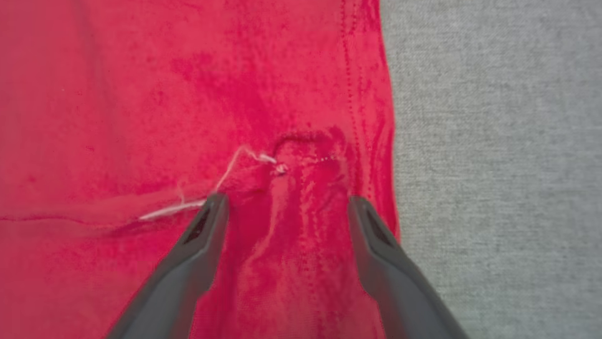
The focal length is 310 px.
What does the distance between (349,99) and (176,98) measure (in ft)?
0.236

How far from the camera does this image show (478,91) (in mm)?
122

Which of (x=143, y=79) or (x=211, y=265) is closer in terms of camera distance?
(x=211, y=265)

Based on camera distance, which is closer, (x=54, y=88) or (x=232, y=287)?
(x=232, y=287)

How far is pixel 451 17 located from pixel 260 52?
80 mm

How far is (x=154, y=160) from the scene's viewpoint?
0.122 metres

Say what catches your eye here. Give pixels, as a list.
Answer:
- loose white thread [228, 170]

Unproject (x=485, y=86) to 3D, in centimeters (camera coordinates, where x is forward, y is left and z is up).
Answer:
(12.2, -7.0, 3.2)

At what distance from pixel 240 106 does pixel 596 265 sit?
137mm

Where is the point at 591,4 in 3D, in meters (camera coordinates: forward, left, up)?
(0.128, -0.118, 0.067)

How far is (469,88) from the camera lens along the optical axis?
12.3cm

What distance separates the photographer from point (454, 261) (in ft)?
0.359

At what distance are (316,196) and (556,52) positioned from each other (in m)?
0.109

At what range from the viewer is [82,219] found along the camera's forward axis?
12.2 cm

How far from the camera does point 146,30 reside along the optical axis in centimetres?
13.7

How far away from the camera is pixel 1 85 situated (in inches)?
5.71

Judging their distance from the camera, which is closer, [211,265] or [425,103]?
[211,265]

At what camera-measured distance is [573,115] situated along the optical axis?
117 millimetres
